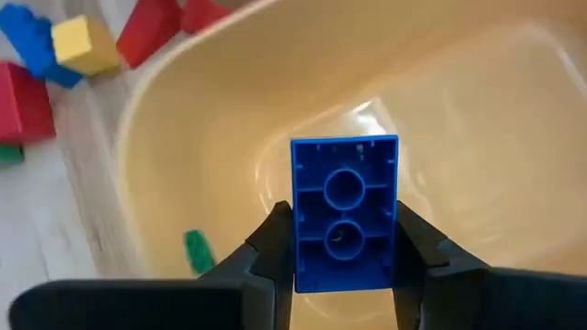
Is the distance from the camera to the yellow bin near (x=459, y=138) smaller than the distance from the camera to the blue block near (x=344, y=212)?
no
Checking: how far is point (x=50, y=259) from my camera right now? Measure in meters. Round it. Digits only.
0.26
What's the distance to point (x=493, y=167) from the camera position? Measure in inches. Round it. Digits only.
8
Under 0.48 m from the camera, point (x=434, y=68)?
yes
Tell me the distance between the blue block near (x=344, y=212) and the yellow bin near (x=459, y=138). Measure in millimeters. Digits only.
158
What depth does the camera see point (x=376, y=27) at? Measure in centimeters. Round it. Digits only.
16
